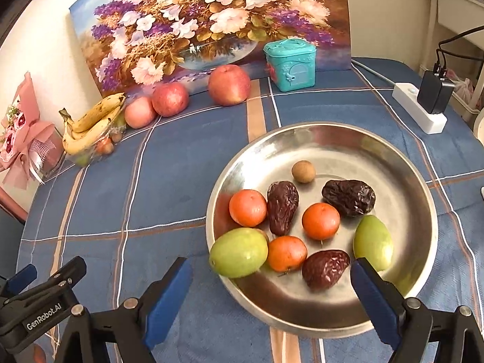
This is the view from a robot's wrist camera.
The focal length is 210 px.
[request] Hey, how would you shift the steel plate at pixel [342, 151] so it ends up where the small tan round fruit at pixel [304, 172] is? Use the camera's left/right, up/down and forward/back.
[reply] Left 5.3 cm / down 3.0 cm / back 1.9 cm.
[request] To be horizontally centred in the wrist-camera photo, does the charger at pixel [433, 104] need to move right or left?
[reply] Left.
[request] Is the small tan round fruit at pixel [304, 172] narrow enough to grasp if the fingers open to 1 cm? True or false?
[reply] False.
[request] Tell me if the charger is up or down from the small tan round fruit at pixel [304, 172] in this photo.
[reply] Up.
